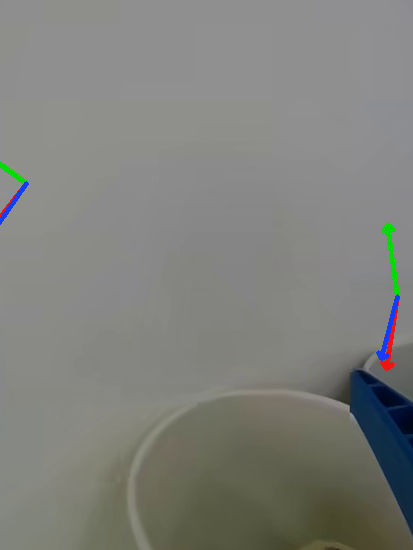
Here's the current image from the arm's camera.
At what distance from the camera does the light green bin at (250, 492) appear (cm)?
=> 42.7
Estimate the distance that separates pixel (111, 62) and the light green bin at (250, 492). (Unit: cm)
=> 36.8
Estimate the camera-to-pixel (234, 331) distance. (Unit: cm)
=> 37.9
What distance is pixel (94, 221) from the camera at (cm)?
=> 29.9
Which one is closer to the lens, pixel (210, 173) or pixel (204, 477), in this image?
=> pixel (210, 173)
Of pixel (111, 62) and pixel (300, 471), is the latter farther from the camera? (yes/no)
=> yes
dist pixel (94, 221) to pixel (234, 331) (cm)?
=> 14.7
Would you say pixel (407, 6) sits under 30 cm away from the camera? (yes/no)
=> no
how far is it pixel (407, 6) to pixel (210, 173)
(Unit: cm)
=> 21.2
